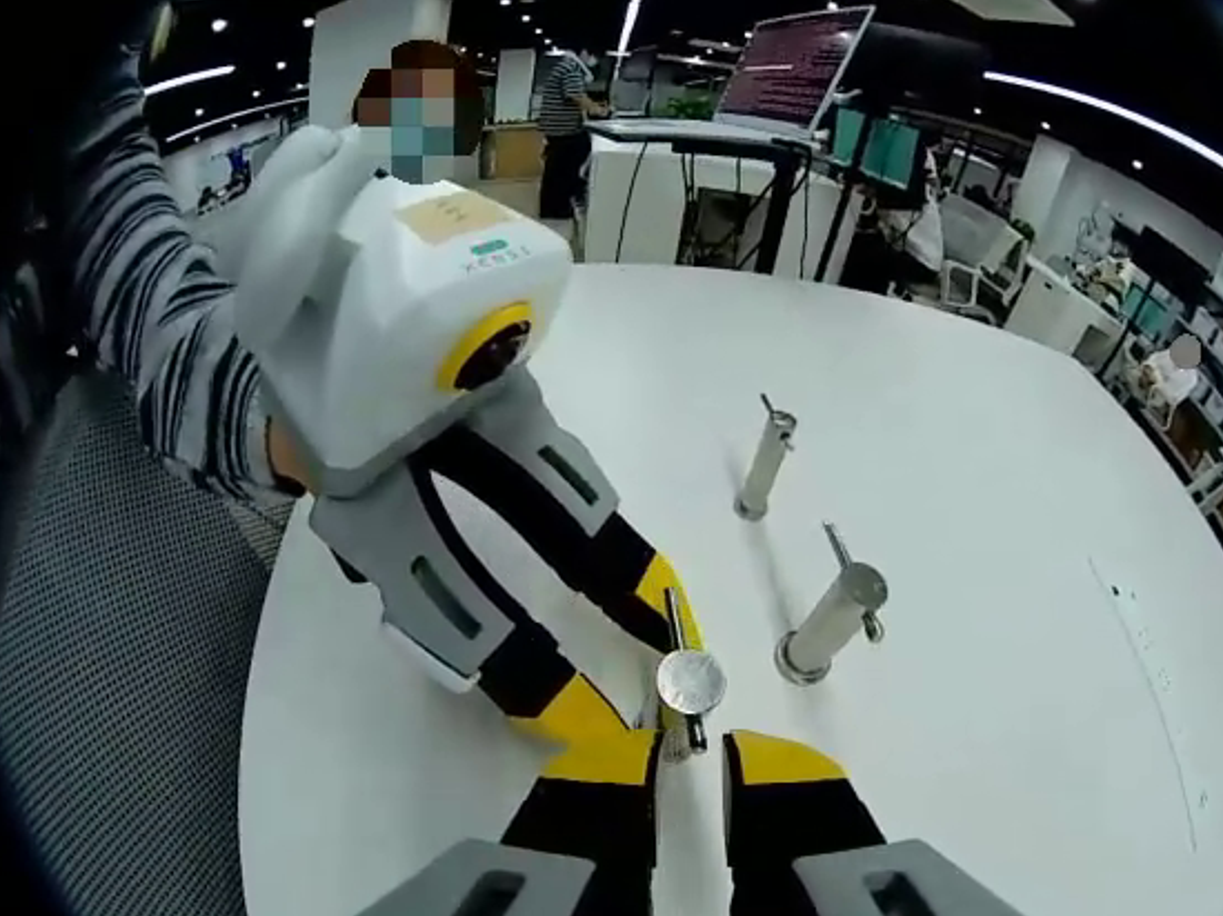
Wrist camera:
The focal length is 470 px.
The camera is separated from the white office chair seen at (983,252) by 173.5 centimeters.
